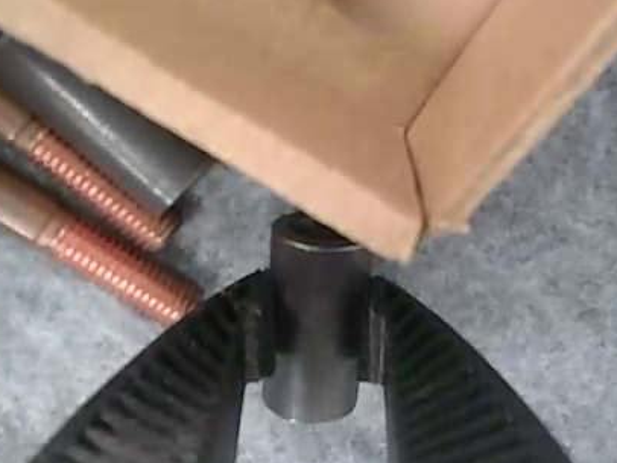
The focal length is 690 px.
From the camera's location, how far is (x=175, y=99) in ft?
0.258

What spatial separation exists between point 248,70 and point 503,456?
0.202 ft

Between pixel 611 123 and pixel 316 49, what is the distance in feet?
0.183

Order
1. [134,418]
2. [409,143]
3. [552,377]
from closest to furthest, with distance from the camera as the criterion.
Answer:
[134,418]
[409,143]
[552,377]

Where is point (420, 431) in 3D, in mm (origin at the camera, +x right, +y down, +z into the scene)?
(15, 26, 93)

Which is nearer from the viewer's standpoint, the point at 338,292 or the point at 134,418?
the point at 134,418

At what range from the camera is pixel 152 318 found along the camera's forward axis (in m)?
0.133

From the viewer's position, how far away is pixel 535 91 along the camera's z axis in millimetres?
82

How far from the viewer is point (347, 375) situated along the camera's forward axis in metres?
0.127

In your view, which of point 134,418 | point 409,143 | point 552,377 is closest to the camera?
point 134,418

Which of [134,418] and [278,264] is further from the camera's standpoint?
[278,264]

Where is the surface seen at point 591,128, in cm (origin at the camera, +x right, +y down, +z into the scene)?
(5.2, -1.9, 12.4)

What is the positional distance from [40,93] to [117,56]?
38mm

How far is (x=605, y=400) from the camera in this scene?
144 mm

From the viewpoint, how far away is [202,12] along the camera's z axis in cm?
11.1

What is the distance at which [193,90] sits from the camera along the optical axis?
0.079 meters

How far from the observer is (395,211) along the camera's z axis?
84 mm

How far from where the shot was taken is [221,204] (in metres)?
0.131

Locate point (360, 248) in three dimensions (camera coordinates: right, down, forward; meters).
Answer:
(0.009, 0.003, 0.117)

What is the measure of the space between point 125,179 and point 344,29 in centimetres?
4.4

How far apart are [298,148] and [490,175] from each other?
0.079 ft
